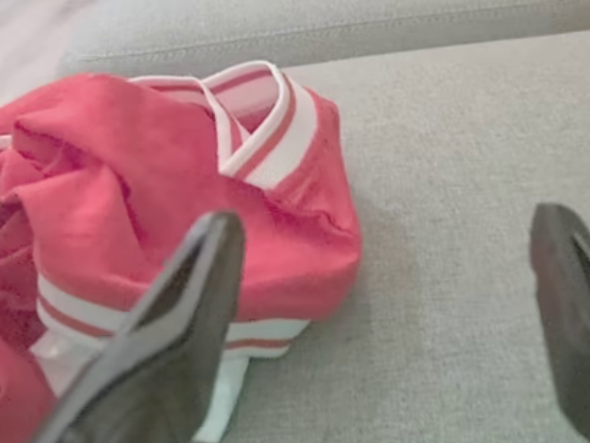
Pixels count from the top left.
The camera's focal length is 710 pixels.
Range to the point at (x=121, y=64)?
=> approximately 66.4 centimeters
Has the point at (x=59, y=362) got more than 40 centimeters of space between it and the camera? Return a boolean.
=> false
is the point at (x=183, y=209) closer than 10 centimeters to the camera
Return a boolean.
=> false
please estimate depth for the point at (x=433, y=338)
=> approximately 22.7 centimeters
